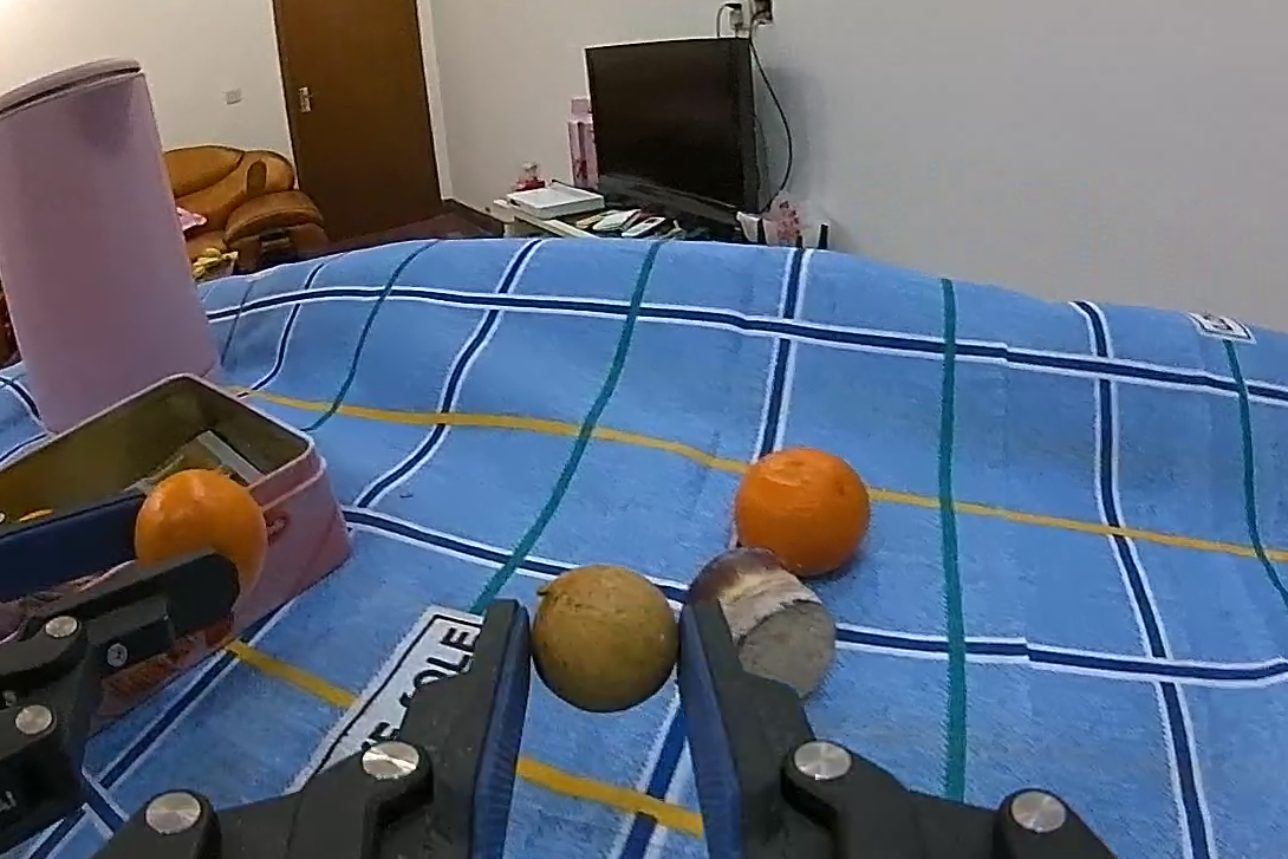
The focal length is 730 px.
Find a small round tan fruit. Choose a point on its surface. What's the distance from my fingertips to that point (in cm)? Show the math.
Where the fingertips would meet: at (603, 634), depth ≈ 12.9 cm
Small round tan fruit: at (604, 646), depth ≈ 10.9 cm
Forward = object depth - fingertip depth = 10.9 - 12.9 = -2.0 cm
Right of the fingertips ≈ 0.0 cm
Down from the fingertips ≈ -0.4 cm
Straight-line distance = √(forward² + right² + down²) = √((-2.0)² + 0.0² + (-0.4)²) = 2.0 cm
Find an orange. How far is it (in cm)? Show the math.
Pixel: (801, 503)
Edge pixels: (745, 474), (861, 540)
Span in pixels = √((861 - 745)² + (540 - 474)²) = 133 px
Real span ≈ 4.6 cm
Depth = focal length × real span / span in pixels = 730 × 4.6 / 133 = 25.2 cm
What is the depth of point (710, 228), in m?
1.738
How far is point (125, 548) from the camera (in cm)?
16.0
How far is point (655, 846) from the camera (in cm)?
15.5
